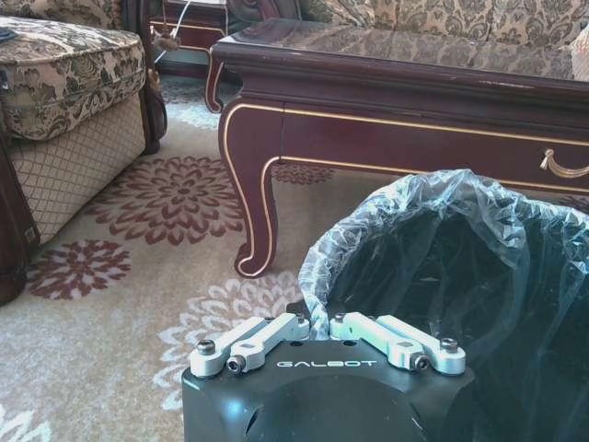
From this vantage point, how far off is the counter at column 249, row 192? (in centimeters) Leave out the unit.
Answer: 75.4
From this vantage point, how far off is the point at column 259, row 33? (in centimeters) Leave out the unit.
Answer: 75.9
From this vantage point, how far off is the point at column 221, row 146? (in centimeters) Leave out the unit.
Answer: 70.0
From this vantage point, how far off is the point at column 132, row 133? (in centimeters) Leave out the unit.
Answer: 119.7
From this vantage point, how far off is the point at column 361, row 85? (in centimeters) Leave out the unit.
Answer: 61.5
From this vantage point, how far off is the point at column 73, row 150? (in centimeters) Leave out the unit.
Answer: 88.6
